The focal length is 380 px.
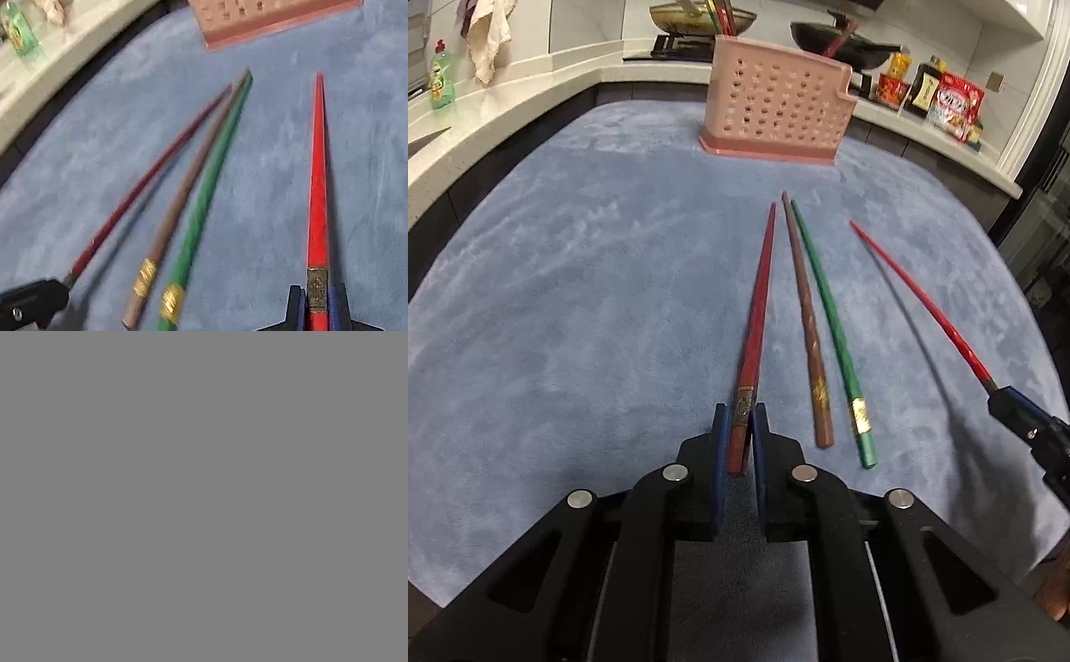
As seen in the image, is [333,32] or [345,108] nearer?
[345,108]

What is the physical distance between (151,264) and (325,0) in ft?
1.066

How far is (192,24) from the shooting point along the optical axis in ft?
1.807

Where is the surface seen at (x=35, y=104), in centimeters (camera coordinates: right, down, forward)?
(-26.9, -9.6, 54.8)

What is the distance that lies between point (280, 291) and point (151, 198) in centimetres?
12.5

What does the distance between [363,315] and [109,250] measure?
16.5 centimetres

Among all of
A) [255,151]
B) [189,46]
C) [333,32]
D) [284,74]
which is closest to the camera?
[255,151]

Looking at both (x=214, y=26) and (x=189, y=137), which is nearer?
(x=189, y=137)

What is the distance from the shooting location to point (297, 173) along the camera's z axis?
213 millimetres

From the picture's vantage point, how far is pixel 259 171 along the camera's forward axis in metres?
0.229

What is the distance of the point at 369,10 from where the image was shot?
35.2 cm

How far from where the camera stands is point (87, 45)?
0.641 metres

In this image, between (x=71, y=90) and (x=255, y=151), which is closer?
(x=255, y=151)

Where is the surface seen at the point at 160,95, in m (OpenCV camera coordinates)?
(-0.047, -0.071, 0.386)

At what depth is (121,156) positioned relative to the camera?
12.82 inches

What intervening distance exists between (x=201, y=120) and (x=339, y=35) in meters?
0.153

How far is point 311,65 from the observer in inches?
11.85

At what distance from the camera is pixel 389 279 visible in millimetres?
141

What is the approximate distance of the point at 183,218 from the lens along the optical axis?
0.229m

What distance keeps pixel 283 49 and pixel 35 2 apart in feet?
2.858

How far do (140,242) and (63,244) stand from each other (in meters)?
0.082

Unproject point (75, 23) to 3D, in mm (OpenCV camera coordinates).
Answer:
(-363, -374, 934)

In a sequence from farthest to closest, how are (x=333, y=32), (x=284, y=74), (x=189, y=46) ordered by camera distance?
(x=189, y=46)
(x=333, y=32)
(x=284, y=74)
